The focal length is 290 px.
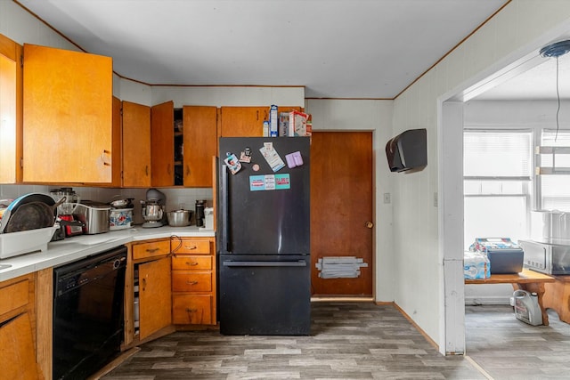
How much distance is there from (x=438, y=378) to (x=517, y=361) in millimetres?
743

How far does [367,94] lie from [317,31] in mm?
1393

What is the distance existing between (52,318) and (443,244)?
101 inches

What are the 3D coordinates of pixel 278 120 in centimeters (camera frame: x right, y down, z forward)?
(-6, -66, 270)

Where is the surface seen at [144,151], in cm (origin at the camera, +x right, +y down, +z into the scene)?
(-137, -37, 279)

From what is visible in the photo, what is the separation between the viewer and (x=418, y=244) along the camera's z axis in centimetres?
261

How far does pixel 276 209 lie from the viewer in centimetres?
242

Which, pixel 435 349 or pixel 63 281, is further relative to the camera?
pixel 435 349

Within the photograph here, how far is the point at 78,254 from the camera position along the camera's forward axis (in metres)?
1.70

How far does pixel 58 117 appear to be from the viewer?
1.81 m

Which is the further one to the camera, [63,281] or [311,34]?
[311,34]

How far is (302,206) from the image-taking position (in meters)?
2.43

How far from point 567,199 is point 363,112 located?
242 centimetres

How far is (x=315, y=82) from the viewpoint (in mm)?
2779

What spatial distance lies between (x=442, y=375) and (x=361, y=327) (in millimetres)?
783

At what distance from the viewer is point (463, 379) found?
1895 millimetres

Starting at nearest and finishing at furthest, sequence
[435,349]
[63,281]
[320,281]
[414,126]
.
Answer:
[63,281] → [435,349] → [414,126] → [320,281]

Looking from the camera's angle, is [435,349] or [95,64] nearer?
[95,64]

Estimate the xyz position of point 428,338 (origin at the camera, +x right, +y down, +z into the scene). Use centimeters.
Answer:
(120, 124, 239)

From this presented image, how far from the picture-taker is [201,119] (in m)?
2.84

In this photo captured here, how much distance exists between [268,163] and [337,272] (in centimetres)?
168

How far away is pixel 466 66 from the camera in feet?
6.39

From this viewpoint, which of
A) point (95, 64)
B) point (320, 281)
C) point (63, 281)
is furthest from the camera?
point (320, 281)
